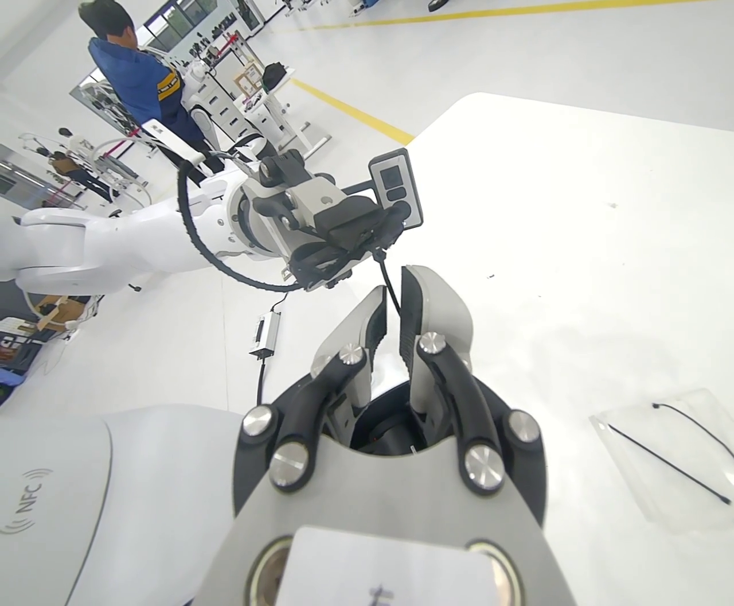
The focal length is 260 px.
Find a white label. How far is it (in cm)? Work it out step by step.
Location: (332, 568)
Opposite edges: (287, 566), (491, 566)
Apparent size = 491 - 287 = 204 px
True size ~ 3.6 cm
Distance = focal length * true size / apparent size = 260 * 3.6 / 204 = 4.6 cm
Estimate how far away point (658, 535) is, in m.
0.23
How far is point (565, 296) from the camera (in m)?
0.36
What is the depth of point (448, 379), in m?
0.08
